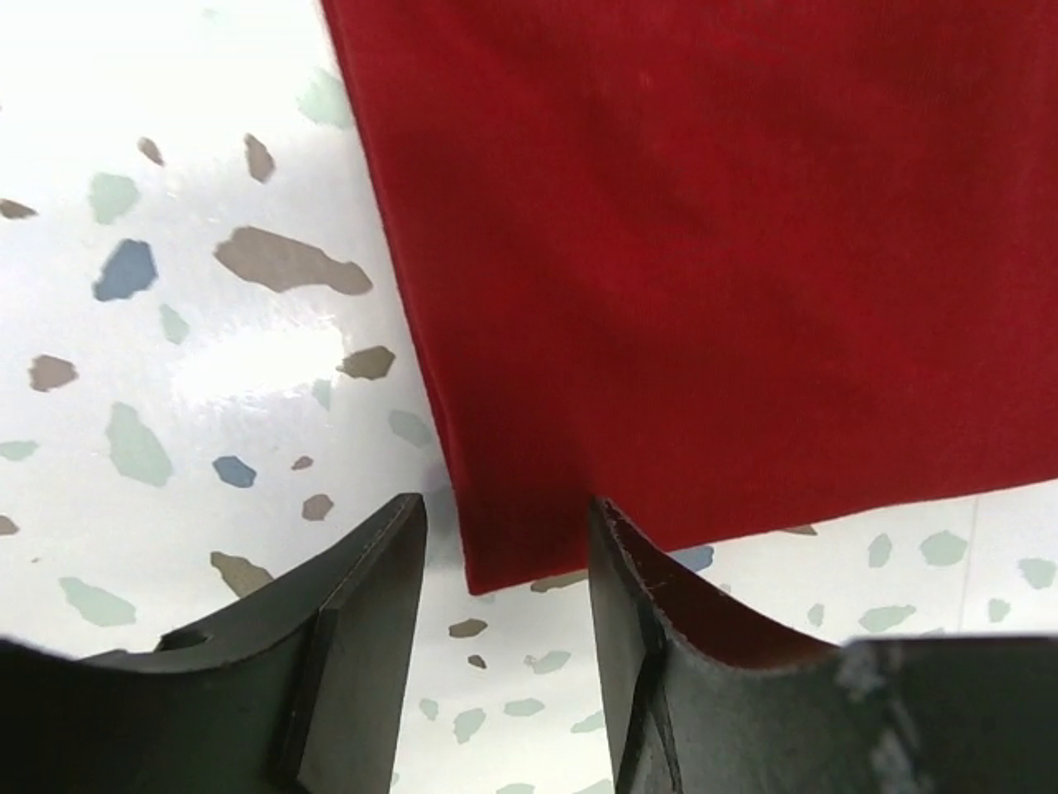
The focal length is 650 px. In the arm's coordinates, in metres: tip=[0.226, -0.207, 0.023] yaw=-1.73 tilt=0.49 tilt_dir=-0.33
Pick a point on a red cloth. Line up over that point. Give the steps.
Red cloth: at (724, 248)
Going straight down, the gripper lands at: (502, 494)
Error right in the picture: about 0.049 m
Error up in the picture: about 0.057 m
Picture right, in the arm's axes = (cos(yaw), sin(yaw)) = (cos(-1.73), sin(-1.73)) = (-0.159, -0.987)
Picture up, in the arm's axes = (-sin(yaw), cos(yaw)) = (0.987, -0.159)
Move = error right * picture right + error up * picture up = 0.049 * (-0.159, -0.987) + 0.057 * (0.987, -0.159) = (0.048, -0.057) m
New position = tip + move = (0.226, -0.207) + (0.048, -0.057) = (0.274, -0.264) m
Distance to move = sqrt(0.048^2 + (-0.057)^2) = 0.075 m
Already lined up (within 0.02 m)? 0.075 >= 0.02, so no
